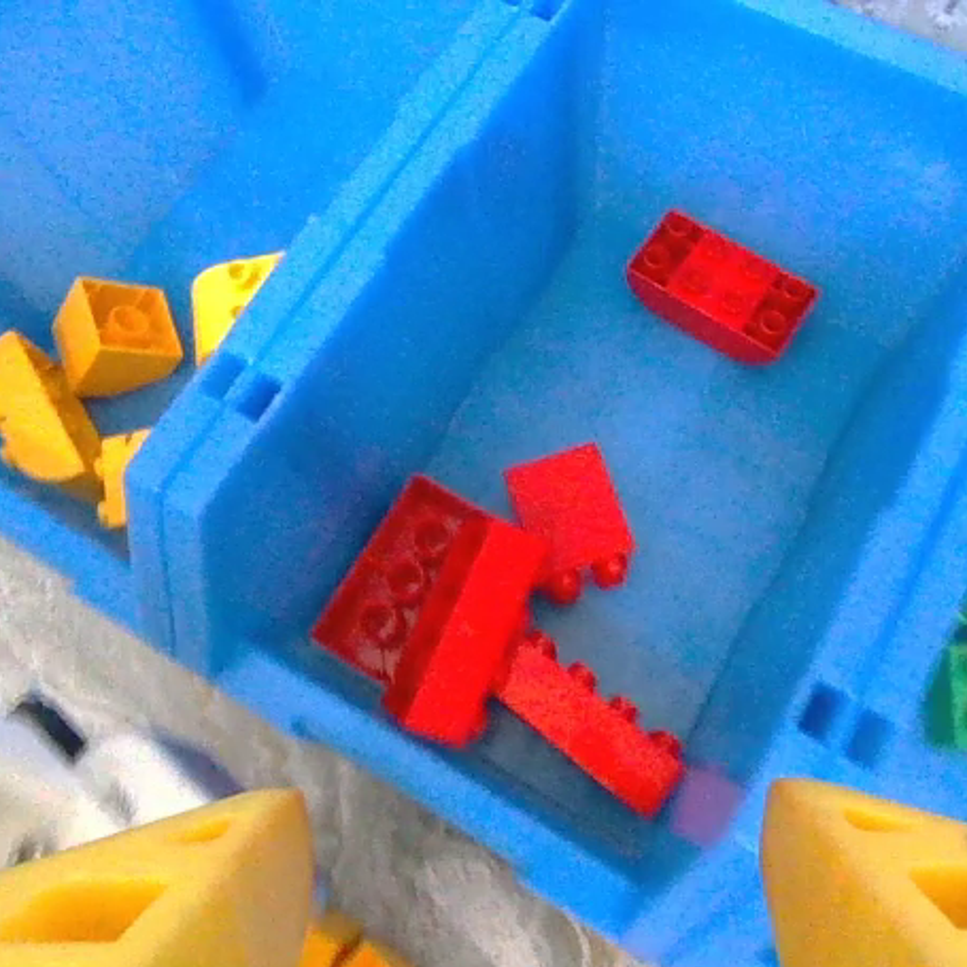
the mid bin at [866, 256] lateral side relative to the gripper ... right
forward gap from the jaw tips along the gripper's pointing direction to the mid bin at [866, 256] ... 217 millimetres
